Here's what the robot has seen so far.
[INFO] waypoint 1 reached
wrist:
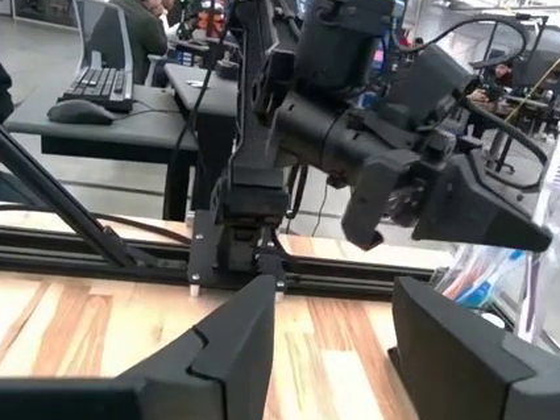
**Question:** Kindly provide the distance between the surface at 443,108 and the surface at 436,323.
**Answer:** 0.233 m

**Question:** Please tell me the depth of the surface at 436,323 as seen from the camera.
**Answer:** 0.076 m

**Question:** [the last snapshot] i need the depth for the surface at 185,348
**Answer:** 0.068 m

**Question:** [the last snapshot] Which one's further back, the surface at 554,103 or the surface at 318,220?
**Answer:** The surface at 554,103

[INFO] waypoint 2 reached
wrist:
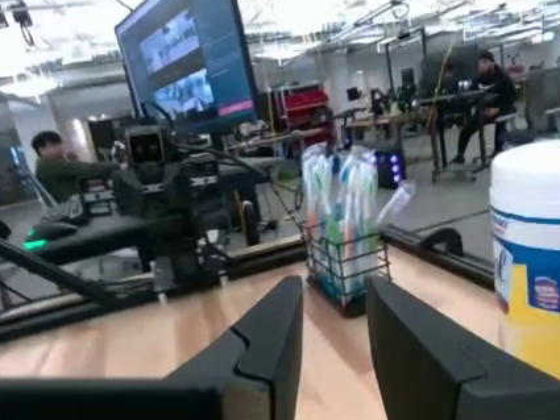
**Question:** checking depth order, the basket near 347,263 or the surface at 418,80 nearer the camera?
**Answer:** The basket near 347,263

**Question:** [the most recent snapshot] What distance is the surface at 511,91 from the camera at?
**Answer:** 4.310 m

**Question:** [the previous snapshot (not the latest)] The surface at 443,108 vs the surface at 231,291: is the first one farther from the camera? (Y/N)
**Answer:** N

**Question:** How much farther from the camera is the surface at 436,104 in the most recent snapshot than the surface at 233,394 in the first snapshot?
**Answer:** 4.703 m

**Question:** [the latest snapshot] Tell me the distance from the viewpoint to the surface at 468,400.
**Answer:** 0.053 m

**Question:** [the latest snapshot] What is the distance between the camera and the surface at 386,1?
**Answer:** 5.163 m

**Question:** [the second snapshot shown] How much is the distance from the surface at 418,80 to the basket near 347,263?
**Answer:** 4.949 m

